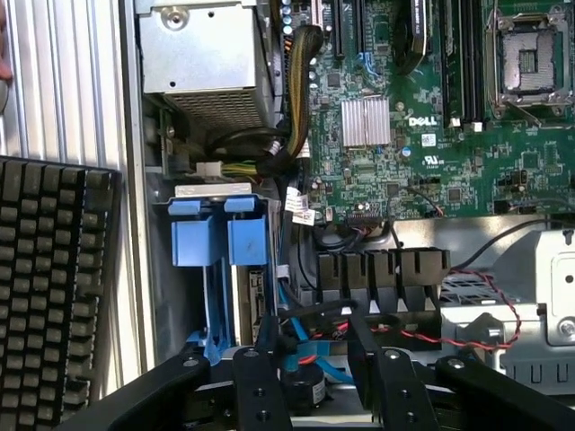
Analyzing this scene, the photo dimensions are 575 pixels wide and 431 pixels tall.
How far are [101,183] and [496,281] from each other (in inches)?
14.65

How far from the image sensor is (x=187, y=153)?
0.820ft

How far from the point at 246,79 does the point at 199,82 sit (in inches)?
1.02

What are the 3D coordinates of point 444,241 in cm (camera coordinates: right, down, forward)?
(15.7, 2.2, 35.2)

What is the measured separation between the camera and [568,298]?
25.7cm

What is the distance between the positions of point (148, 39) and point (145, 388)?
0.18m

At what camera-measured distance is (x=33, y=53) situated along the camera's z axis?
366 mm

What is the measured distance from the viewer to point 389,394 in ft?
0.27

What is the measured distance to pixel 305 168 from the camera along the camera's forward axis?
0.946 ft

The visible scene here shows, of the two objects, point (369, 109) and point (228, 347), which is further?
point (369, 109)

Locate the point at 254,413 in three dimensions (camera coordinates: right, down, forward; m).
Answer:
(-0.007, 0.041, 0.074)

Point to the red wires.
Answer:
[458, 342]

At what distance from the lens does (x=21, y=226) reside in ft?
1.11

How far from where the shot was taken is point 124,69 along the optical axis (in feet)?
0.62

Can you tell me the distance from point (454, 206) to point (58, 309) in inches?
15.54

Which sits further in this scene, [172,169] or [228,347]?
[228,347]

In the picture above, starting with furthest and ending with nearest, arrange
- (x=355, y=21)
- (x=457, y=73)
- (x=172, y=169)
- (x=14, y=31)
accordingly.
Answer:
(x=14, y=31), (x=355, y=21), (x=457, y=73), (x=172, y=169)

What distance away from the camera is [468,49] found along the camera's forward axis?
325 mm
